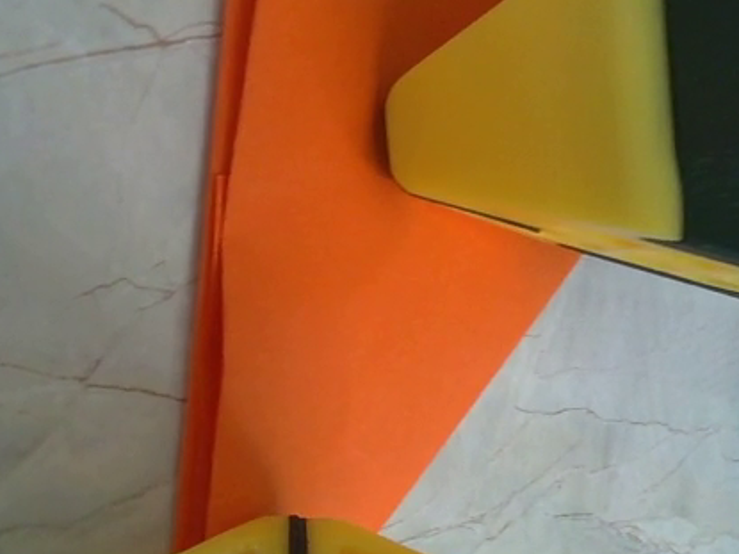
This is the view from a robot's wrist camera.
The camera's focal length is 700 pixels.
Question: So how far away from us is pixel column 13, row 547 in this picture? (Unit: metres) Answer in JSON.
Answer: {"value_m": 0.074}

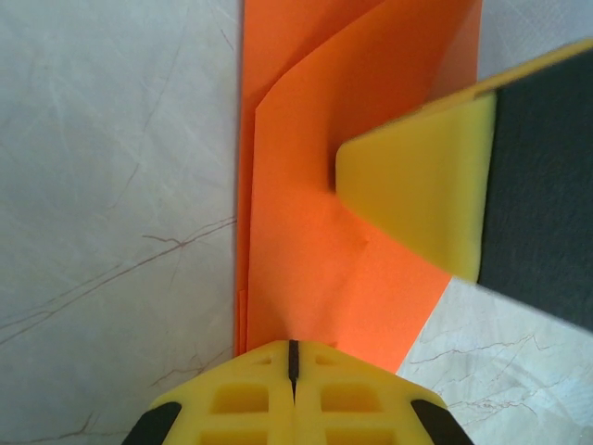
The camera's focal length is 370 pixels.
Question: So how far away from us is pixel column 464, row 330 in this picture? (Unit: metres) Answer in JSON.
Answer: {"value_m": 0.147}

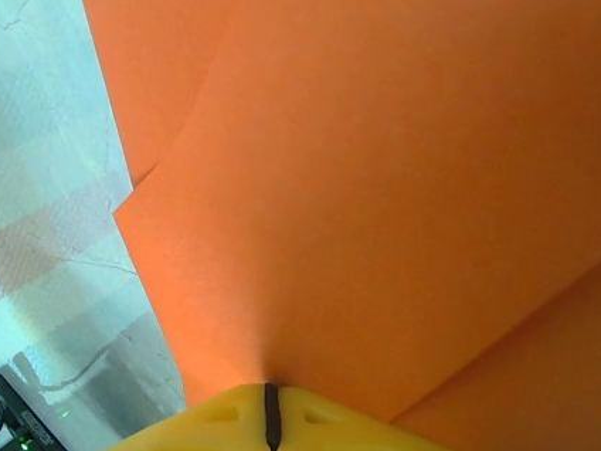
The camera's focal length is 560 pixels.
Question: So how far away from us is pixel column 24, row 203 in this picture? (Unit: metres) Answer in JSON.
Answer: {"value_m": 0.148}

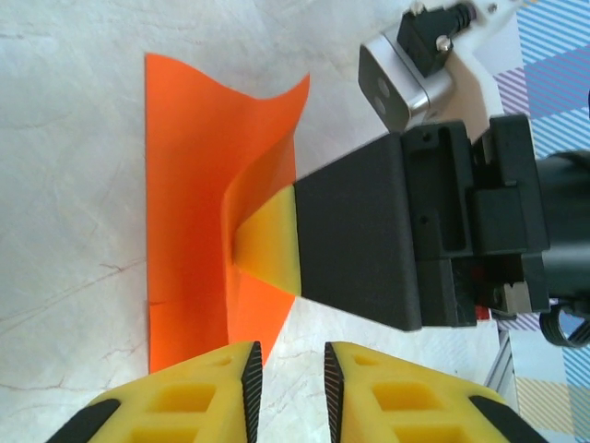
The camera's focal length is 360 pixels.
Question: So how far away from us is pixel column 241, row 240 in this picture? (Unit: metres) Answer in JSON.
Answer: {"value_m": 0.151}

